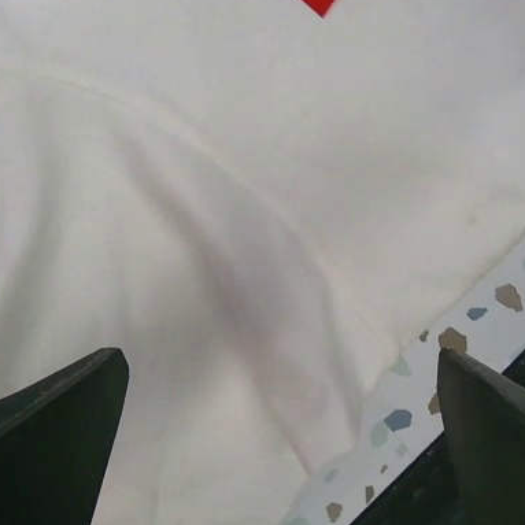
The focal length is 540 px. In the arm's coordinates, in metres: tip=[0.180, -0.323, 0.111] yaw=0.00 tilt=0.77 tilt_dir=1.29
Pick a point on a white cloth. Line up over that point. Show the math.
White cloth: pixel (215, 180)
Going straight down, the gripper lands at: (231, 299)
Error right in the image ≈ -0.007 m
Error up in the image ≈ 0.054 m
Image right, in the arm's axes = (cos(yaw), sin(yaw)) = (cos(0.00), sin(0.00)) = (1.000, 0.000)
Image up, in the arm's axes = (-sin(yaw), cos(yaw)) = (0.000, 1.000)
Move = error right * image right + error up * image up = -0.007 * (1.000, 0.000) + 0.054 * (0.000, 1.000) = (-0.007, 0.054) m
New position = tip + move = (0.180, -0.323) + (-0.007, 0.054) = (0.173, -0.269) m
Distance to move = sqrt((-0.007)^2 + 0.054^2) = 0.054 m
Lined up before the move (within 0.02 m)? 0.054 >= 0.02, so no
